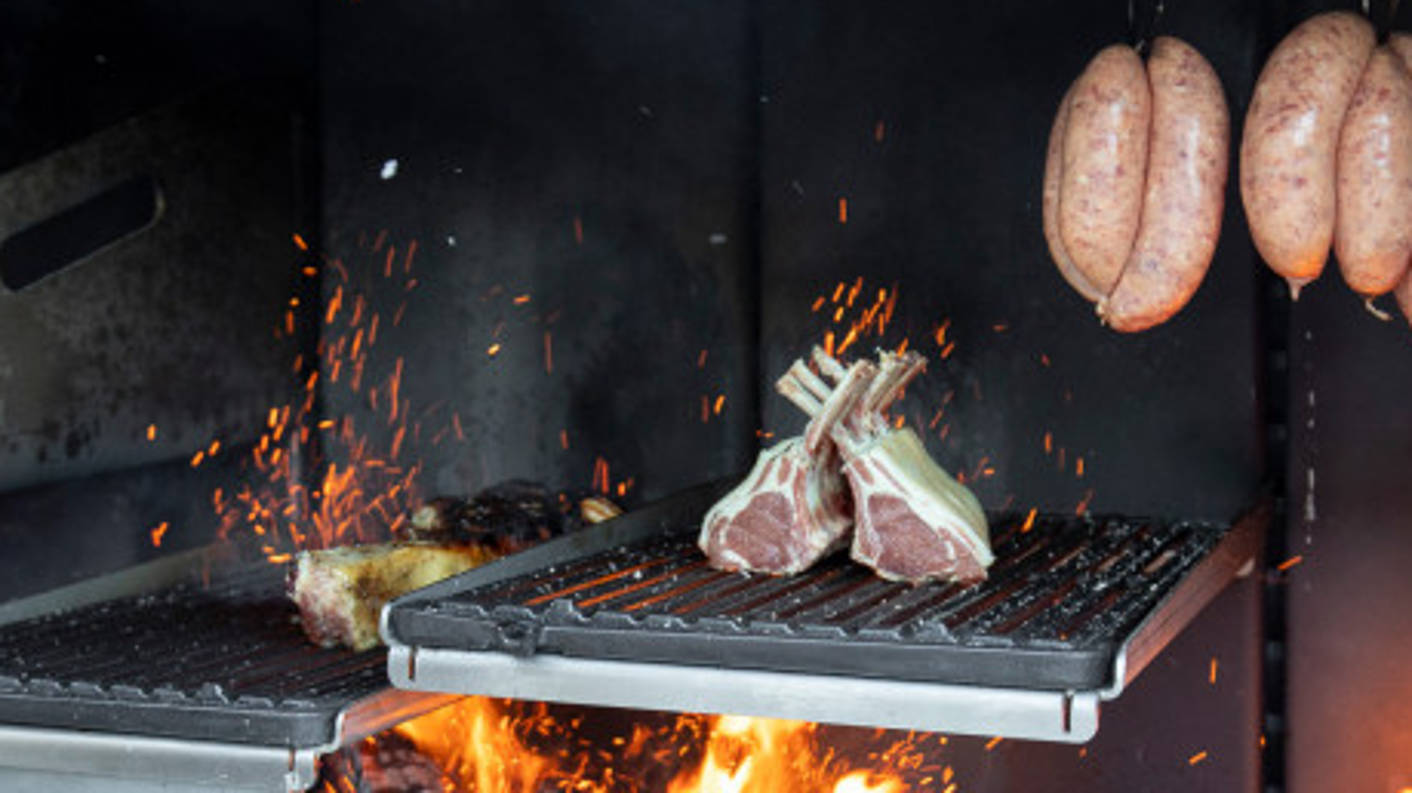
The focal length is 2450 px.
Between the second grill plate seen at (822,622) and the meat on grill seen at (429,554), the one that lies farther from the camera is the meat on grill.
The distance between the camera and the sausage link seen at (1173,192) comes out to 4 ft.
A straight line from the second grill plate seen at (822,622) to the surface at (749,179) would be 2 ft long.
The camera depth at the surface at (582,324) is 5 ft.
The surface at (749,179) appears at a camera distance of 5 ft.
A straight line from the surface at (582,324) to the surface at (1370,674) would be 2 ft long.
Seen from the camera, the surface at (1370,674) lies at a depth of 5 ft.
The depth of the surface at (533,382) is 5 ft.
